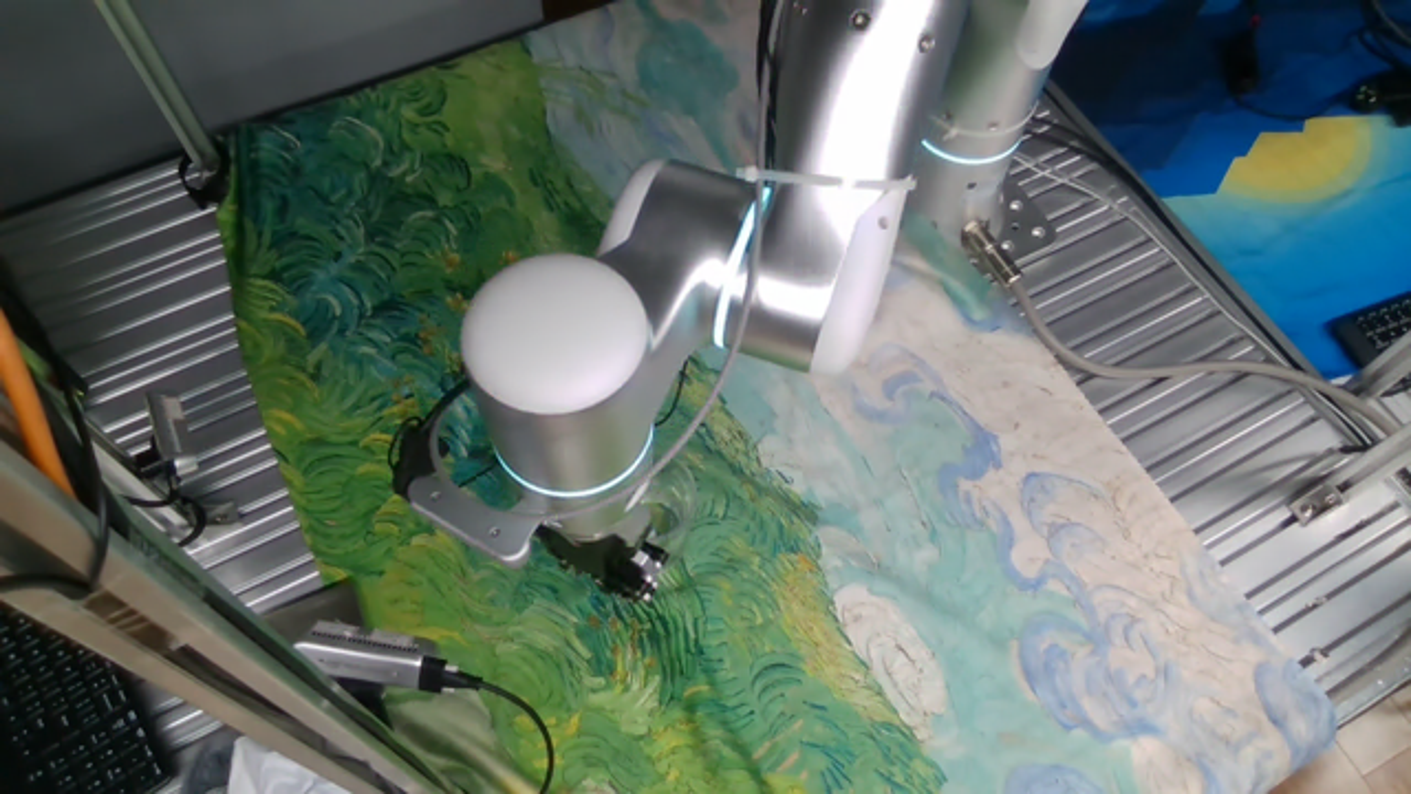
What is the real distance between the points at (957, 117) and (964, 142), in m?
0.03
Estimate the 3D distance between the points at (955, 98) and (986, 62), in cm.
5.5
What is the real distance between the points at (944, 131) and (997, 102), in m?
0.07
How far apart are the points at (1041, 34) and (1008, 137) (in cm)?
15.7
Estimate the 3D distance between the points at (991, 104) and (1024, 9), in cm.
12.7
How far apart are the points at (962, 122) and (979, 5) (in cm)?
13.6
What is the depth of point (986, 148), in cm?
106.5
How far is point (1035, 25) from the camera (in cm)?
90.2
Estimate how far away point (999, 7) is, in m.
0.91
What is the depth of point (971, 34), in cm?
95.9
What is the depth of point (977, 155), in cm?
107.3
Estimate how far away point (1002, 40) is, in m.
0.94
